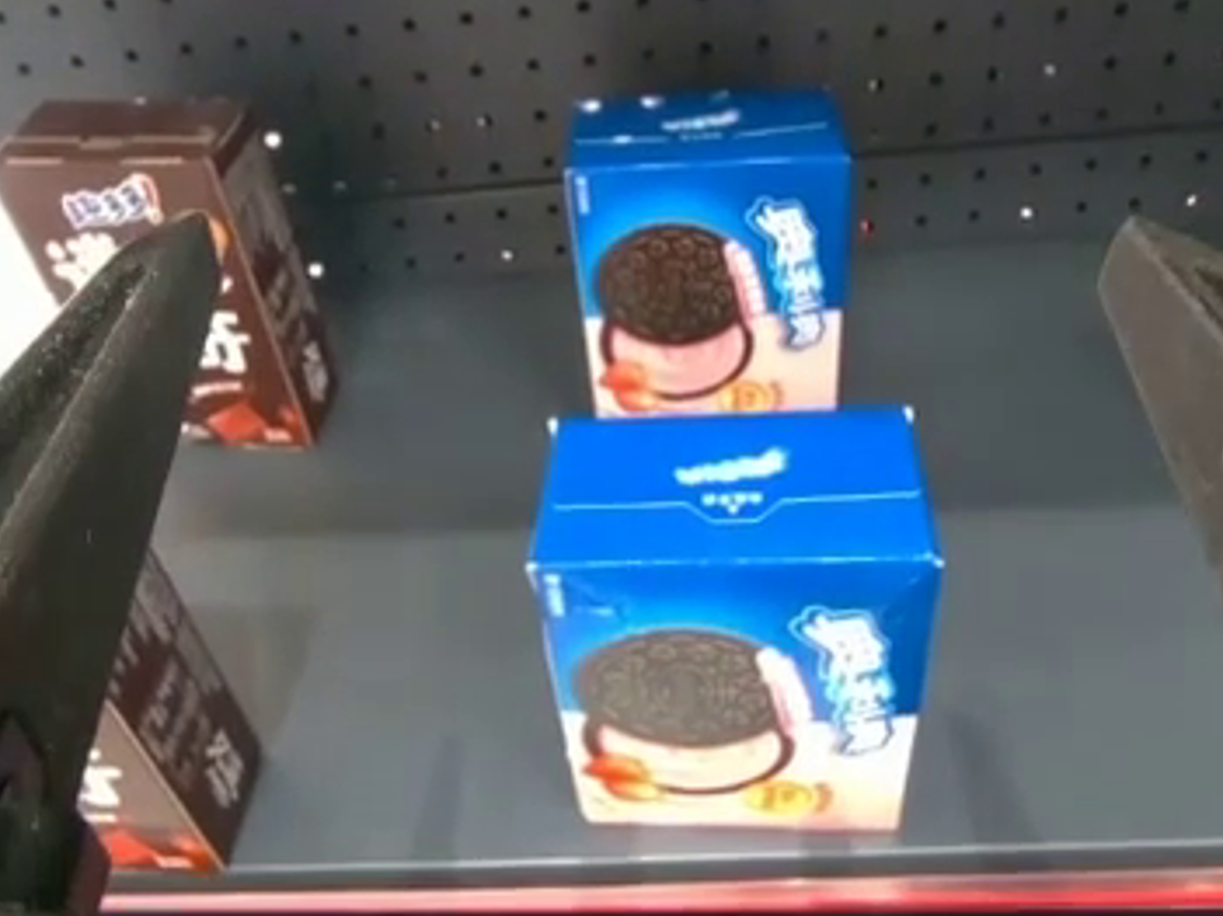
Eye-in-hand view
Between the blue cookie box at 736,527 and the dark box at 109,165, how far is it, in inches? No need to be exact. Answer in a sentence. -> The segment joining the dark box at 109,165 and the blue cookie box at 736,527 has a length of 11 inches.
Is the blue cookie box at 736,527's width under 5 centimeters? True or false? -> False
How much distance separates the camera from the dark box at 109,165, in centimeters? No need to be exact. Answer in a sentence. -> The distance between the lens and the dark box at 109,165 is 42 centimeters.
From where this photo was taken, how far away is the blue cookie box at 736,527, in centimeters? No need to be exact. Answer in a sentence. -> The camera is separated from the blue cookie box at 736,527 by 26 centimeters.
